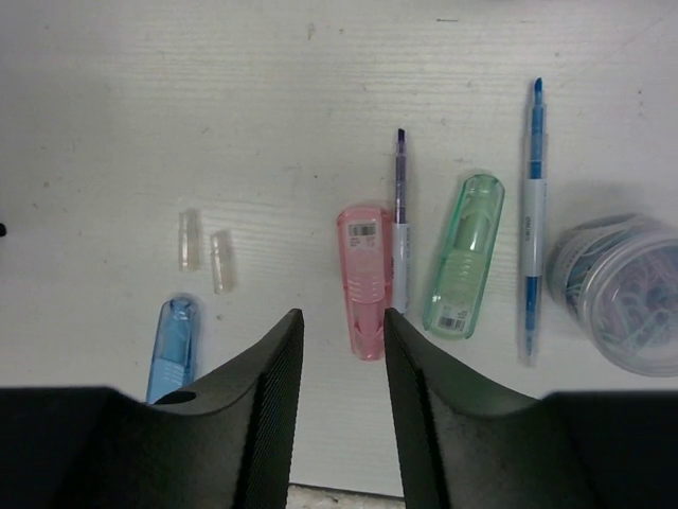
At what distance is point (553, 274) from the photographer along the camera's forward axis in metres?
0.206

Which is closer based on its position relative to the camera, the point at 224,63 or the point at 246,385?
the point at 246,385

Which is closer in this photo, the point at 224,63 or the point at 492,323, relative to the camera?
the point at 224,63

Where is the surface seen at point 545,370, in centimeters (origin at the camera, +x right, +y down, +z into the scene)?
(11.0, 6.1, 22.9)

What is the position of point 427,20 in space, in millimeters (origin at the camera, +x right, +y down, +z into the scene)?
(37, -110, 190)

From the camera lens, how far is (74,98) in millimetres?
219

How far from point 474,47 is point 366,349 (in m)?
0.161

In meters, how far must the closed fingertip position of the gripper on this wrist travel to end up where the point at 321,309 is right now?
0.087

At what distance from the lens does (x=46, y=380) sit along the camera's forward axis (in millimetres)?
273

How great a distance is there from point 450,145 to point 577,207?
70mm

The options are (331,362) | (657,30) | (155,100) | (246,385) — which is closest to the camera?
(246,385)

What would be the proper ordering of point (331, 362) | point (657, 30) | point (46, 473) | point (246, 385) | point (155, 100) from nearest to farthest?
point (46, 473) < point (246, 385) < point (657, 30) < point (155, 100) < point (331, 362)

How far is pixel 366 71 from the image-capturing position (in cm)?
19.9

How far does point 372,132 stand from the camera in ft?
0.676

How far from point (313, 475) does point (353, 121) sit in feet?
0.716

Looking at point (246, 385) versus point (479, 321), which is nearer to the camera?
point (246, 385)

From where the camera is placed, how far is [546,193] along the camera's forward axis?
0.672 feet

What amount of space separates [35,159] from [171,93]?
9.1 cm

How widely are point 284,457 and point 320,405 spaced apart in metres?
0.154

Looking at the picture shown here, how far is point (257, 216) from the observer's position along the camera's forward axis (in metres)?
0.225

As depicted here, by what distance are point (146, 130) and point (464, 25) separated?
0.167 meters

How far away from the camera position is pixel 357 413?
0.824ft

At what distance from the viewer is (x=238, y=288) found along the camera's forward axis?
0.238m

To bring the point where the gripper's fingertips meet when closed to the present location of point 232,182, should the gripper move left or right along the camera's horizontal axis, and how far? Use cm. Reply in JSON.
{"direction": "left", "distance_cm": 6.0}

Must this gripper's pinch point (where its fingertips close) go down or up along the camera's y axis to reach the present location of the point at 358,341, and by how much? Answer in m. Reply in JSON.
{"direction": "down", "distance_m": 0.027}

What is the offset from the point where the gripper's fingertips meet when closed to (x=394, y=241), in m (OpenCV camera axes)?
(0.026, -0.028, 0.065)

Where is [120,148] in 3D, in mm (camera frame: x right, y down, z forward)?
(-123, -61, 224)
